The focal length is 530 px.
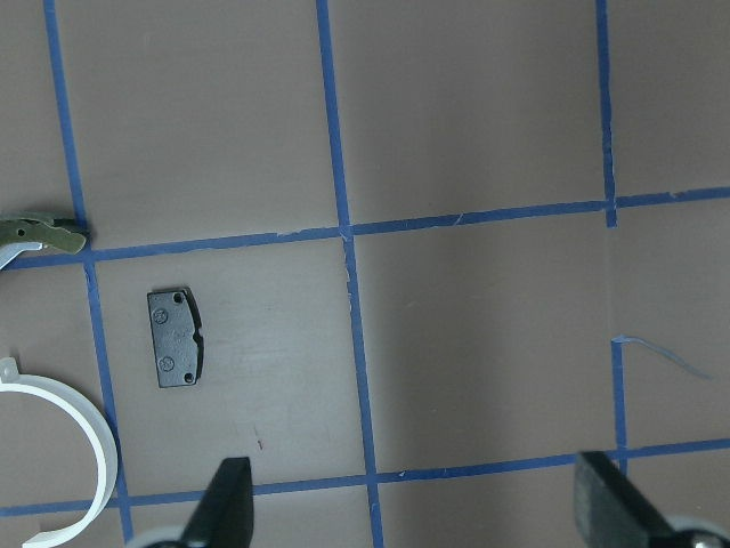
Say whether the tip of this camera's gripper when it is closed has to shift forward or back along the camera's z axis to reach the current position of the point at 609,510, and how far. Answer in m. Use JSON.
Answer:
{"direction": "back", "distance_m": 0.036}

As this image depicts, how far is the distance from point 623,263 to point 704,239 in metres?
0.077

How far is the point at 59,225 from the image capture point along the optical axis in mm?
464

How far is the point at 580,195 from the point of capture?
481 millimetres

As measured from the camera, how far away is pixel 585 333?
494mm

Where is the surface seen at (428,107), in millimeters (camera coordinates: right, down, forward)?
(54, -150, 473)

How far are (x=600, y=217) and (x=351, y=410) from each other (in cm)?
29.2

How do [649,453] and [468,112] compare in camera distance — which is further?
[649,453]

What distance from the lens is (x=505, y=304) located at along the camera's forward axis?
0.492 metres

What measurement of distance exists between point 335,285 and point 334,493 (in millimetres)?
203

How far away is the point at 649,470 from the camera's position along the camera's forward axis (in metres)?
0.508

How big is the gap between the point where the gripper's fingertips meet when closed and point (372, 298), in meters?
0.334

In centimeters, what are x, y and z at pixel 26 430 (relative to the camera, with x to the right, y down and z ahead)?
(-32.8, 14.9, 50.6)

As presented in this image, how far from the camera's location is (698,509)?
0.512m

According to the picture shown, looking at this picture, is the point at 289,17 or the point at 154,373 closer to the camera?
the point at 289,17

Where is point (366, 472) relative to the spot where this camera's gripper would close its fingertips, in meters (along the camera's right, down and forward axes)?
(-0.014, 0.131, 0.349)

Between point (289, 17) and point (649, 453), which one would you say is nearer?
point (289, 17)

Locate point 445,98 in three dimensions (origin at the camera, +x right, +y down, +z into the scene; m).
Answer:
(0.069, -0.158, 0.472)

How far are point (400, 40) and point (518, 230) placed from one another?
199 millimetres

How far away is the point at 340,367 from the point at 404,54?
0.290 meters

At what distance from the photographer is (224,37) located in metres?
0.467

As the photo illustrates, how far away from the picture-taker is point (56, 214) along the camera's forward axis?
484 millimetres

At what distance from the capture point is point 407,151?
0.478m

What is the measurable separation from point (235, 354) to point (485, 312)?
23.7cm

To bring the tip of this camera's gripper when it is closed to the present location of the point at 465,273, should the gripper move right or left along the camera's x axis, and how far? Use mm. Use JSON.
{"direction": "right", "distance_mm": 78}
